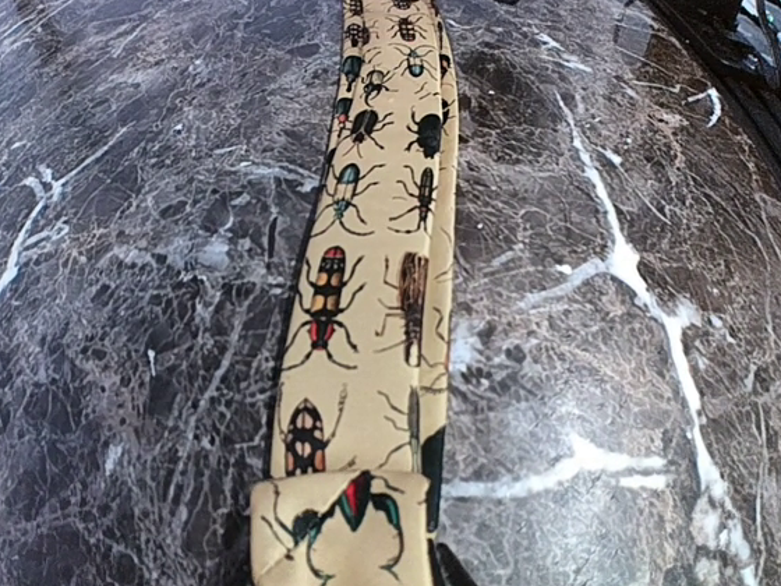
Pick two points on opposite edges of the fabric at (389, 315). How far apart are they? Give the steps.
Actual span ≈ 4.1 cm
Endpoints: (294, 311), (448, 318)
Apparent span = √((448 - 294)² + (318 - 311)²) = 154 px
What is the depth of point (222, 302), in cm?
13.7
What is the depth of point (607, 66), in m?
0.206
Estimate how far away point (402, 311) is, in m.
0.119
